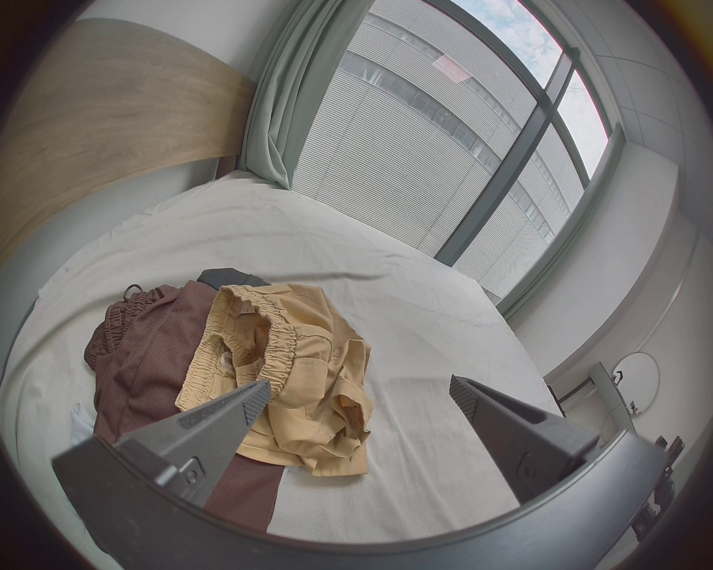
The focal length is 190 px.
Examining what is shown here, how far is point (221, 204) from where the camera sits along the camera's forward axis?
535mm

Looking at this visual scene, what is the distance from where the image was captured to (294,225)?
67.8 centimetres

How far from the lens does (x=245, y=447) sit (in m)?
0.150

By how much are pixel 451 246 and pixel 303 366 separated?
1538 millimetres

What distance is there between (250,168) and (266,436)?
1.125 m

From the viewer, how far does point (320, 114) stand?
0.815 metres

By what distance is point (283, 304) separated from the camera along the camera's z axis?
0.800ft

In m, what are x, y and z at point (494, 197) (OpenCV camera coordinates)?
(1.010, -0.639, 1.137)

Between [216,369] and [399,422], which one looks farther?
[399,422]

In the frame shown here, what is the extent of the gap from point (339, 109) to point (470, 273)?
157.0cm

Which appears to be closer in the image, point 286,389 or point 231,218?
point 286,389

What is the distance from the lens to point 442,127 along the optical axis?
0.924m

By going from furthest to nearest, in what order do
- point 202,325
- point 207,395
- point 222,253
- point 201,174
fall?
1. point 201,174
2. point 222,253
3. point 202,325
4. point 207,395

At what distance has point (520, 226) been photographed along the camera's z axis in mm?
1294

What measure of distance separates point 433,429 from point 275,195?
103.8cm

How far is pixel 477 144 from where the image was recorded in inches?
39.37

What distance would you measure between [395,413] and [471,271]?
5.167 feet

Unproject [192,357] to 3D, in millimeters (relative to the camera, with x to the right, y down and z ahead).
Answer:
(-187, 82, 171)

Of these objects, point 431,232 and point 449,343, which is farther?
point 431,232

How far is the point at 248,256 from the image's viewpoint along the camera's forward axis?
0.427m

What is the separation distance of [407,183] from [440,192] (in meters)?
0.266

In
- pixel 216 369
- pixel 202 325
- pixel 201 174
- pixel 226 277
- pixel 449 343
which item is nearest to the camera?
pixel 216 369

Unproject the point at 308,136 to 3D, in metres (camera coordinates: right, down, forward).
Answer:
(-0.260, -0.825, 0.878)
